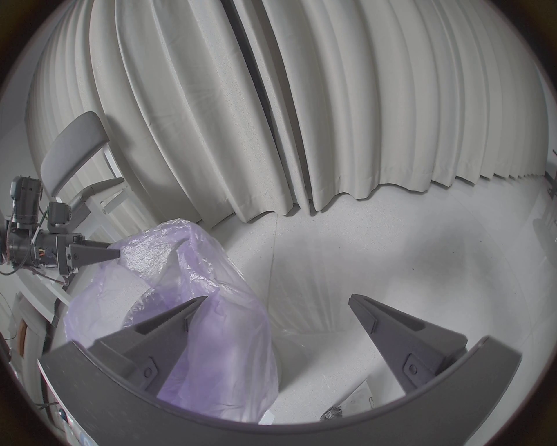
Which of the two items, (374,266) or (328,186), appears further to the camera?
(328,186)

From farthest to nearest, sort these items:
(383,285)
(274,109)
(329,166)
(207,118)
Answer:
1. (329,166)
2. (207,118)
3. (274,109)
4. (383,285)

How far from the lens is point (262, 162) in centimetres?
48.4

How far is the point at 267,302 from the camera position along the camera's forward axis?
37.4 centimetres

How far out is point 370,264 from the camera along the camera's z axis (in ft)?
1.18

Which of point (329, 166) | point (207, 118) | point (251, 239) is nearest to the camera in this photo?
point (207, 118)

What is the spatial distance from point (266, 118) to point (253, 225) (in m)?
0.41

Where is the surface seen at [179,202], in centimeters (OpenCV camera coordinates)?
(-51.0, -10.4, 68.3)

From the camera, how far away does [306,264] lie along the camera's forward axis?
427mm

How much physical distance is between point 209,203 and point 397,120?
2.671 feet

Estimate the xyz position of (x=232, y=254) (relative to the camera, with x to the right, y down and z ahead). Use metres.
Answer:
(-0.173, 0.118, 0.546)

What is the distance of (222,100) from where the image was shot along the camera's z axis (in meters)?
0.39

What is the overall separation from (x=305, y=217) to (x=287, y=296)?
0.31 meters

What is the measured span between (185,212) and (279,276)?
2.033ft

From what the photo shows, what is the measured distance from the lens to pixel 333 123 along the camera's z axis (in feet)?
1.39

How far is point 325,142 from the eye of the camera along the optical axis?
43.9 cm

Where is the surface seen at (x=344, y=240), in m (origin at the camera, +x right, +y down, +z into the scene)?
(0.209, 0.055, 0.449)

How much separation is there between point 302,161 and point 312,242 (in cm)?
26.6

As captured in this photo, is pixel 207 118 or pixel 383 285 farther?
pixel 207 118

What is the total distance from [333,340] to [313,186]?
1.448 ft

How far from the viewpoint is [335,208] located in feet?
1.89

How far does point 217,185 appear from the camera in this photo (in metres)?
0.64
